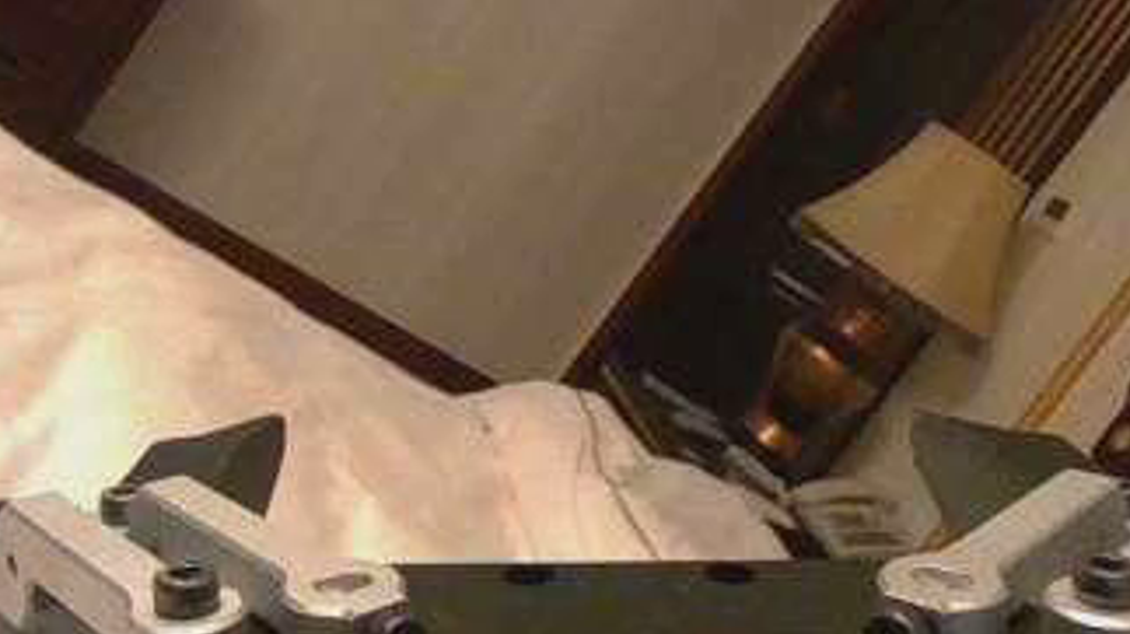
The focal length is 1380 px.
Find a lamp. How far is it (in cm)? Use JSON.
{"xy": [914, 232], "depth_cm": 246.0}
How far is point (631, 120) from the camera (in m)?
3.71
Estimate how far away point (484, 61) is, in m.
3.56
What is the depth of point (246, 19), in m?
3.38
